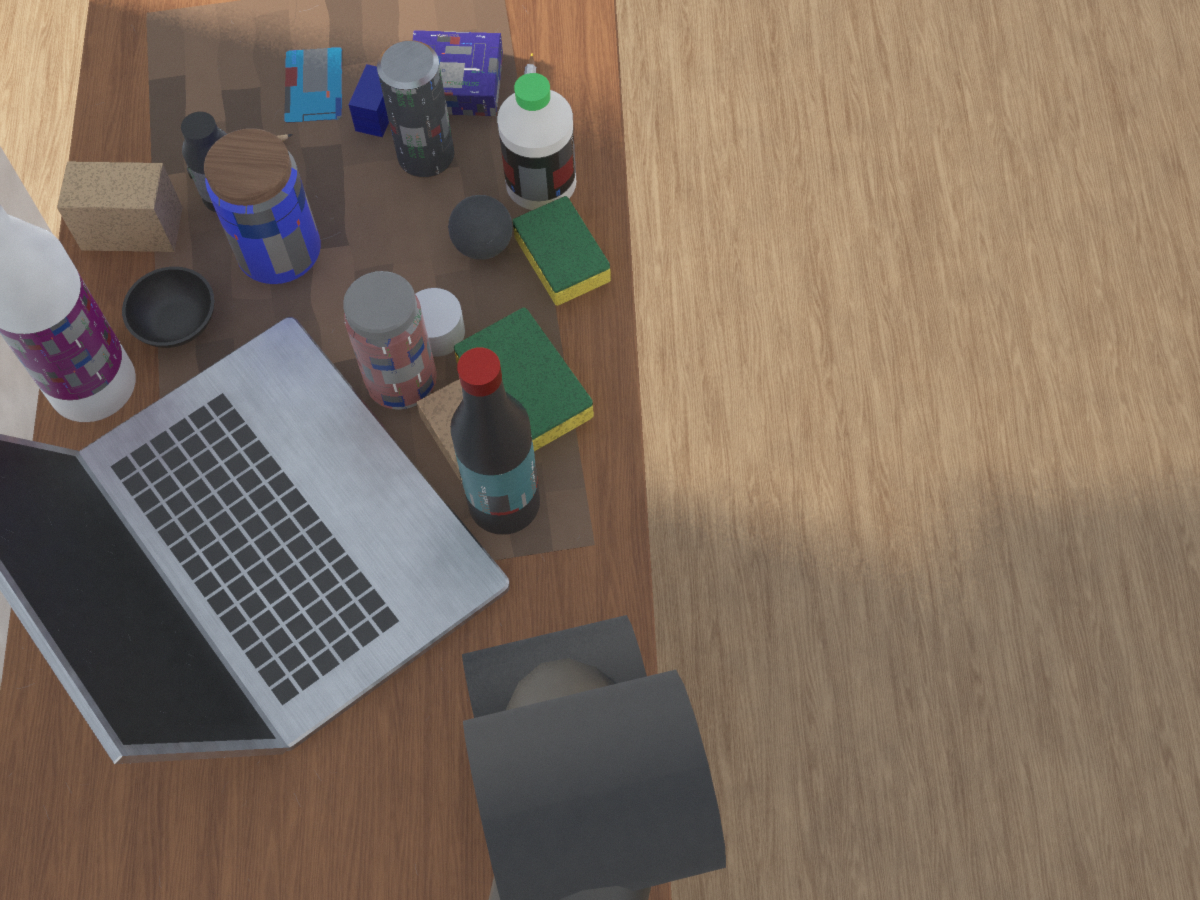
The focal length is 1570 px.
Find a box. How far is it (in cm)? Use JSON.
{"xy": [120, 206], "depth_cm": 135.7}
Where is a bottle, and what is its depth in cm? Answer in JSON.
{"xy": [537, 143], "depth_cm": 134.2}
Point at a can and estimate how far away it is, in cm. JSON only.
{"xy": [416, 108], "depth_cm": 135.2}
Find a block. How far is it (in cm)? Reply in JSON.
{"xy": [369, 104], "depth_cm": 143.6}
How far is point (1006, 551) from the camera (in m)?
2.165
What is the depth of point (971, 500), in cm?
219.9
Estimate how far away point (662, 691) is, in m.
0.789
